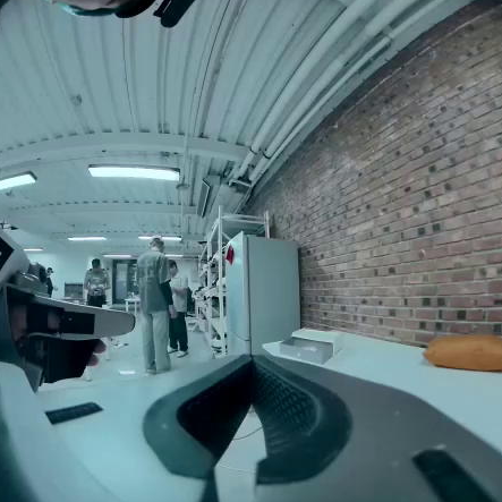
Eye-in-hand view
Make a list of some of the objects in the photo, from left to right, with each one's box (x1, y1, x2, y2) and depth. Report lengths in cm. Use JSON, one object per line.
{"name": "ceiling light", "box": [88, 165, 180, 181], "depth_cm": 156.1}
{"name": "white metal shelf", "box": [198, 206, 270, 356], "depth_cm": 209.6}
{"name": "white refrigerator", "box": [226, 232, 300, 355], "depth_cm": 134.8}
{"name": "white box", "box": [292, 329, 344, 356], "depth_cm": 74.6}

